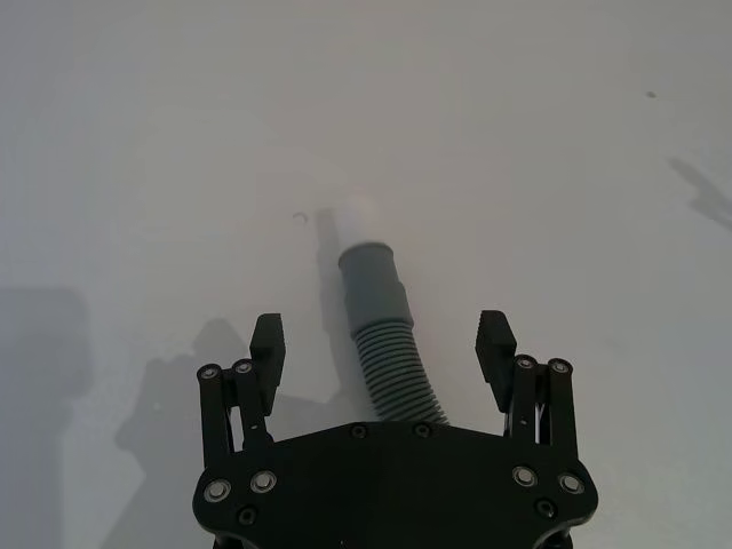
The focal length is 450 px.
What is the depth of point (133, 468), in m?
0.173
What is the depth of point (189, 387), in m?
0.191
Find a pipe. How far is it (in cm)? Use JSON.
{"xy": [395, 371], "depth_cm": 17.8}
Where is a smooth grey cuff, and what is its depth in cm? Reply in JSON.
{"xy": [376, 287], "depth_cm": 19.2}
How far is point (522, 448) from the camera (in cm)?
10.7
